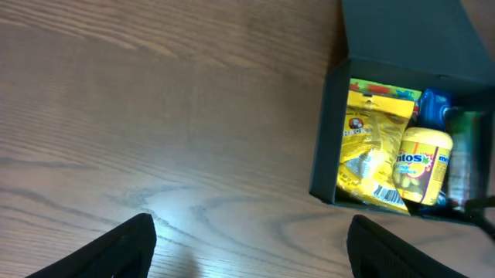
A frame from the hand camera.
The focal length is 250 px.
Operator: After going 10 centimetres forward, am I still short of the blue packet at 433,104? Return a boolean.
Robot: true
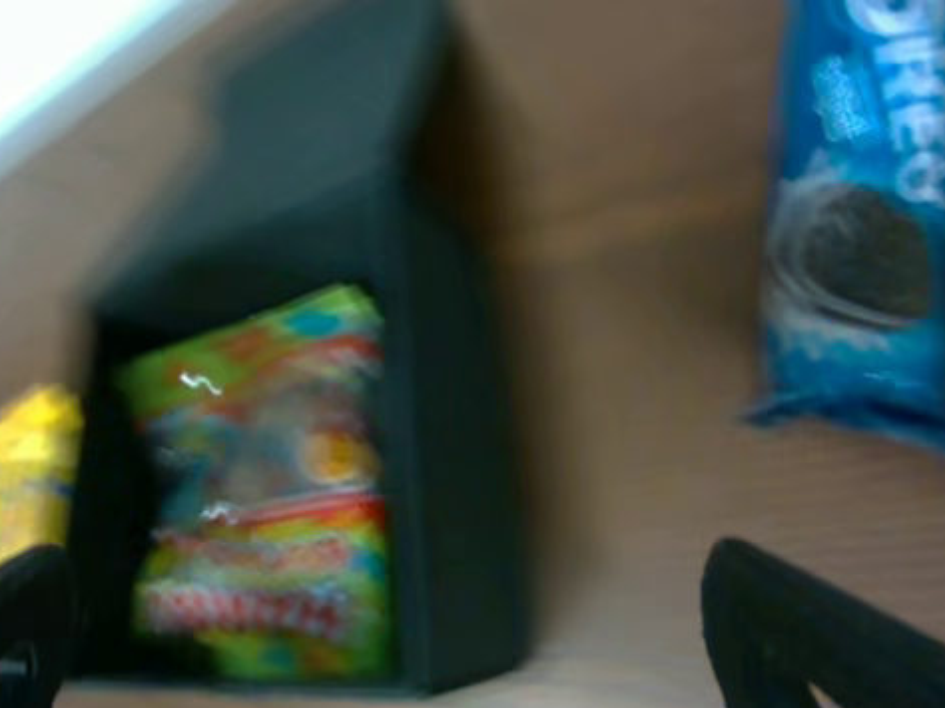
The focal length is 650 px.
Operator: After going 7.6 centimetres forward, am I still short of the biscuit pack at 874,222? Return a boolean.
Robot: true
